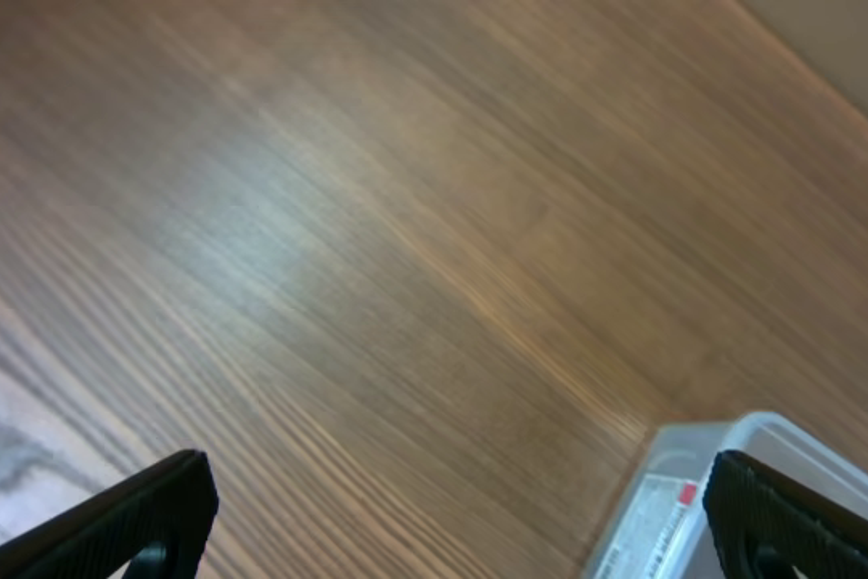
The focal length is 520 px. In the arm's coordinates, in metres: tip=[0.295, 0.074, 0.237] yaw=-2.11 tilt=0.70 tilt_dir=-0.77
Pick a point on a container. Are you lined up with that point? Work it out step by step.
Container: pixel (655, 546)
Going straight down, the gripper lands at: (389, 426)
Offset right in the image ~ 0.143 m
Offset up in the image ~ -0.061 m
Image right, in the arm's axes = (cos(yaw), sin(yaw)) = (cos(-2.11), sin(-2.11)) = (-0.513, -0.858)
Image up, in the arm's axes = (-sin(yaw), cos(yaw)) = (0.858, -0.513)
Move = offset right * image right + offset up * image up = 0.143 * (-0.513, -0.858) + (-0.061) * (0.858, -0.513) = (-0.126, -0.091) m
New position = tip + move = (0.295, 0.074) + (-0.126, -0.091) = (0.169, -0.017) m
Length of the move = sqrt((-0.126)**2 + (-0.091)**2) = 0.155 m
Lined up (within 0.02 m)? 0.155 >= 0.02, so no
